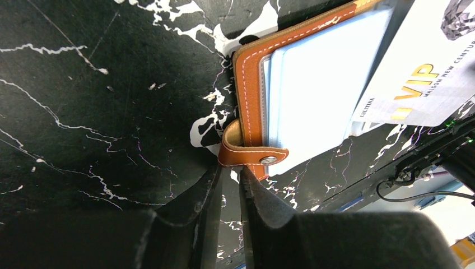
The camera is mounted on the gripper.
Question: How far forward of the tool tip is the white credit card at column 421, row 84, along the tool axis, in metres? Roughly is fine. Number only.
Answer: 0.02

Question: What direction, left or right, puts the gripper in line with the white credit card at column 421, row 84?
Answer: right

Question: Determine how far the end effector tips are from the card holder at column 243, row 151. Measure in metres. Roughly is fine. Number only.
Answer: 0.03

